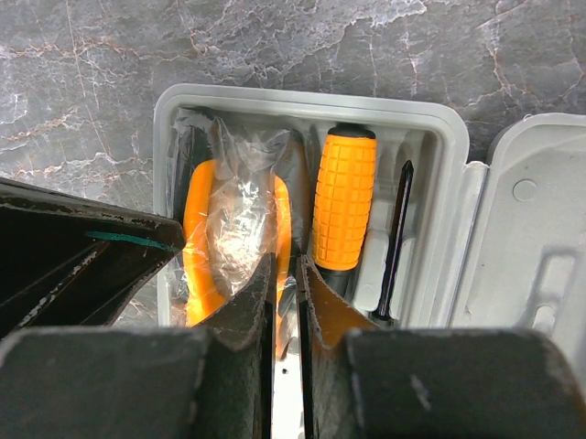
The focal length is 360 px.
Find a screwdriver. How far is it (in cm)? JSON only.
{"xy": [344, 189], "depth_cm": 13.3}
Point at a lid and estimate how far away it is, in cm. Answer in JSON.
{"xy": [524, 272], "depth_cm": 14.9}
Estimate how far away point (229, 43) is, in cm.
15.4
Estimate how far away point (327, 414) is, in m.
0.054
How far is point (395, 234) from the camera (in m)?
0.143
